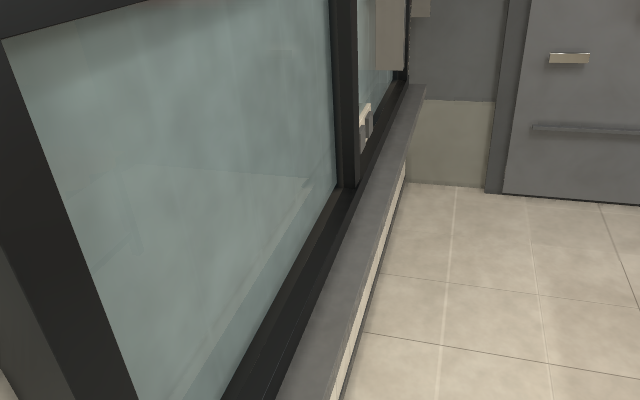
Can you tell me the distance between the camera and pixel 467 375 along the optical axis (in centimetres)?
271.3

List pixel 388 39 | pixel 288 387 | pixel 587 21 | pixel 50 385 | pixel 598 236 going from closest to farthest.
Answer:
pixel 50 385
pixel 288 387
pixel 388 39
pixel 587 21
pixel 598 236

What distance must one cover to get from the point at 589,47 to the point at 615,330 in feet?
6.733

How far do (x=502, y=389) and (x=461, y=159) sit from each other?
2326 millimetres

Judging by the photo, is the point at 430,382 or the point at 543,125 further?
the point at 543,125

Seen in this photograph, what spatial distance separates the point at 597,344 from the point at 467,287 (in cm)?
83.6

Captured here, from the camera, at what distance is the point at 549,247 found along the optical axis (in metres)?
3.685

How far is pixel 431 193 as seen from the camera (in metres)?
4.503

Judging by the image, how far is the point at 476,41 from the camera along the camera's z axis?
390.1cm

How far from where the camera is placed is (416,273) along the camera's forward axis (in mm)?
3511

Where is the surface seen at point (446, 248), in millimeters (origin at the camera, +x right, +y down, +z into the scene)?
(996, 382, 3751)

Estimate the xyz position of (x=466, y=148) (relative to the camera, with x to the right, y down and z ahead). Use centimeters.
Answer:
(134.4, -47.2, 437.0)

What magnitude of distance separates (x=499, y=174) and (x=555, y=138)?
0.558 meters

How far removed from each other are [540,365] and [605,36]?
7.962 ft

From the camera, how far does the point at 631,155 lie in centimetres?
386.2

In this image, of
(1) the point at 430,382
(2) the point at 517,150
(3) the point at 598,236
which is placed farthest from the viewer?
(2) the point at 517,150

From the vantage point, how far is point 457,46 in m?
3.962

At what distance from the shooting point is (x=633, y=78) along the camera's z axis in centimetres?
358.3

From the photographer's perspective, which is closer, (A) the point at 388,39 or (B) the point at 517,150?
(A) the point at 388,39

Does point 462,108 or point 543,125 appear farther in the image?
point 462,108

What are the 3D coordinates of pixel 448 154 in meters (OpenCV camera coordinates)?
(1.200, -0.425, 4.448)

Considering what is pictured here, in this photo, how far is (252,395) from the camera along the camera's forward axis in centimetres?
115.2

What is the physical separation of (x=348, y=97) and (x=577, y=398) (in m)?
2.062
